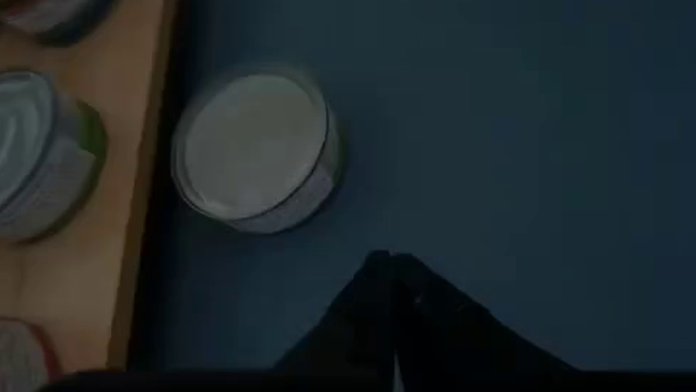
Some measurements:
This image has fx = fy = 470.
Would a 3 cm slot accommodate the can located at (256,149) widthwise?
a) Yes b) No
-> b) No
